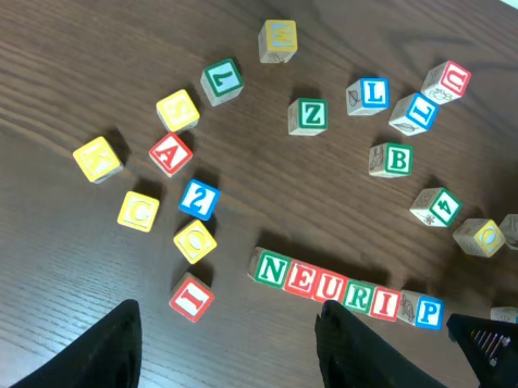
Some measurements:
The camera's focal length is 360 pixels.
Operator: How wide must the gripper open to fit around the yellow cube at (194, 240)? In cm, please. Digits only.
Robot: 3.0
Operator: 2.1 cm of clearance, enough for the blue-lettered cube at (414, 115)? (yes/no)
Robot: no
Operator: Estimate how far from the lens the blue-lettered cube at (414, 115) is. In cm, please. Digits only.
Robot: 35.8
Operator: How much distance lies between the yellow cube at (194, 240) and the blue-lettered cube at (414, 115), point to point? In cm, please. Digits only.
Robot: 25.4
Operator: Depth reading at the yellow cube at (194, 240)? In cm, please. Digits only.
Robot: 31.8
